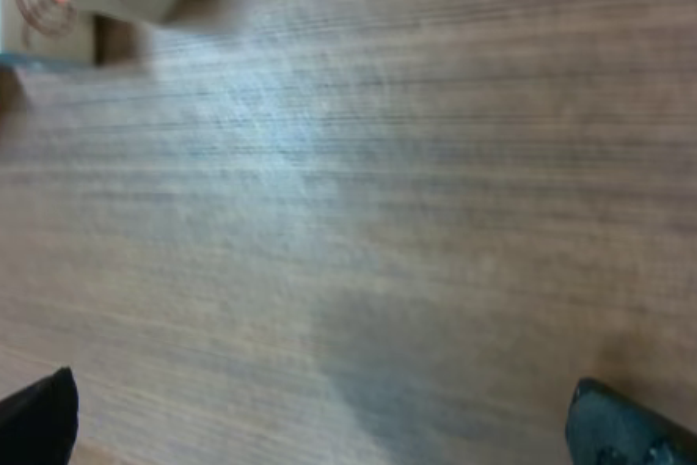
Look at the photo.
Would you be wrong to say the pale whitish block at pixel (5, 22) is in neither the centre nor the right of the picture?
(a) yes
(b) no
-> (b)
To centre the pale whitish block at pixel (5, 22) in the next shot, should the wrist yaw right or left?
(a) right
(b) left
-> (b)
